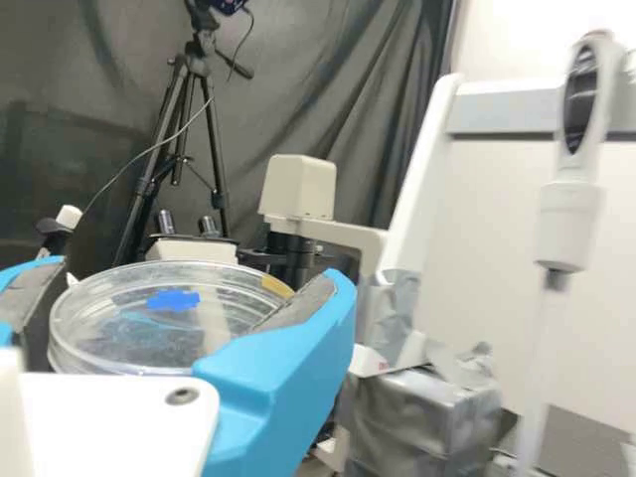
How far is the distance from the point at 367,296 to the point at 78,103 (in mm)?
730

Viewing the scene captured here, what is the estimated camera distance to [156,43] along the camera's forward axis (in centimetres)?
88.2

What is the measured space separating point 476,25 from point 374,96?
0.332m

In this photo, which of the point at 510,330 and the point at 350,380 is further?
the point at 510,330

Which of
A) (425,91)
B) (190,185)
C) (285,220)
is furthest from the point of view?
(425,91)

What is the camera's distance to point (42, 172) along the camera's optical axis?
2.645ft

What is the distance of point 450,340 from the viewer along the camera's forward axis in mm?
1157

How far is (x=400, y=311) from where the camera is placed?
370 millimetres

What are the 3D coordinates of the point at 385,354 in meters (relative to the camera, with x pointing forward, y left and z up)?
(0.371, -0.054, -0.100)

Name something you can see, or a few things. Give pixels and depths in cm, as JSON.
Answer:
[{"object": "dark curtain", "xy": [328, 71], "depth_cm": 118.5}]

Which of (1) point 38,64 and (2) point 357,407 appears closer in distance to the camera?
(2) point 357,407

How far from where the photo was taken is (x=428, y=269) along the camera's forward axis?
1.215 meters

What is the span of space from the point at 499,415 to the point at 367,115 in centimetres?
106.2

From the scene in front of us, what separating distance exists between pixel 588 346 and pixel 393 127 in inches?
31.10

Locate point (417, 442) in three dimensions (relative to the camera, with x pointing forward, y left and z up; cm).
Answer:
(33.4, -7.3, -15.7)

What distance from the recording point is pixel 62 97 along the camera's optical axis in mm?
802

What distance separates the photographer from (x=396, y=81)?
1.314 meters

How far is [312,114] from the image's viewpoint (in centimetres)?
118.4
